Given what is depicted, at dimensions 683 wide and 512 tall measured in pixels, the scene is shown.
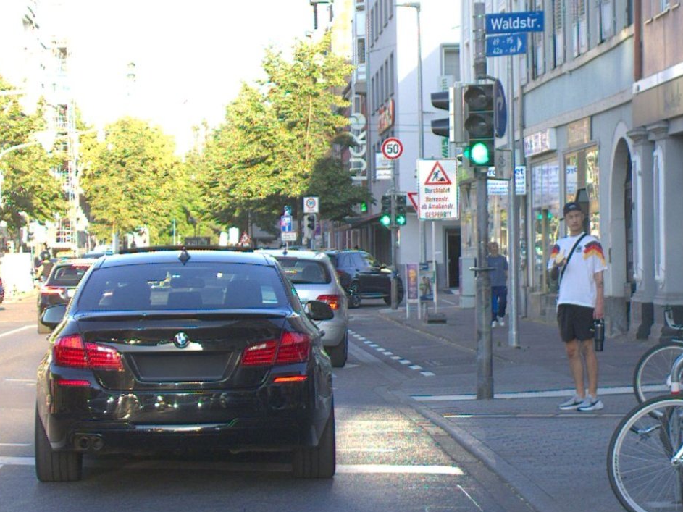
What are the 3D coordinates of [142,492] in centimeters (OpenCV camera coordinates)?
(-122, 144, 1517)

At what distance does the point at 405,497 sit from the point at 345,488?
65 cm

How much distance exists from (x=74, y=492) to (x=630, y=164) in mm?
27821

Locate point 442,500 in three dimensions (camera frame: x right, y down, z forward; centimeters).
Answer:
(59, 141, 1447)

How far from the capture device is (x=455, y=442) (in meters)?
18.7

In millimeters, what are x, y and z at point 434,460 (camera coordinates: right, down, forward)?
(640, 1396, 17108)

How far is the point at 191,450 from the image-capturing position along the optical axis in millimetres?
14538

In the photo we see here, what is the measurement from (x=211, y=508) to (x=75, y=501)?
101 centimetres

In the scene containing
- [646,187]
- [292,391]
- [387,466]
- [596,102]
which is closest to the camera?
[292,391]

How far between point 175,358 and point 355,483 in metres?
1.66

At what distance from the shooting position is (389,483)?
15319mm

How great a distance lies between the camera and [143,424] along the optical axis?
14437 millimetres

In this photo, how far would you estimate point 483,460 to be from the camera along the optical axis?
56.5ft

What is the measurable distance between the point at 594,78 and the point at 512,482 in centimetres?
3152

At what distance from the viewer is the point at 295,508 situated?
46.5ft

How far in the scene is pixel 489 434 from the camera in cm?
1934

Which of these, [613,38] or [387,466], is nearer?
[387,466]

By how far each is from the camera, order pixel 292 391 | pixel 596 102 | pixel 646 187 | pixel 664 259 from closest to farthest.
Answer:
1. pixel 292 391
2. pixel 664 259
3. pixel 646 187
4. pixel 596 102

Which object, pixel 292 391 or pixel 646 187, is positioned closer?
pixel 292 391

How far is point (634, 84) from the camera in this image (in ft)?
136

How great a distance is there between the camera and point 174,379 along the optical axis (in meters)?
14.6

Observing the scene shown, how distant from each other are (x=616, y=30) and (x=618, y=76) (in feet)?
3.75
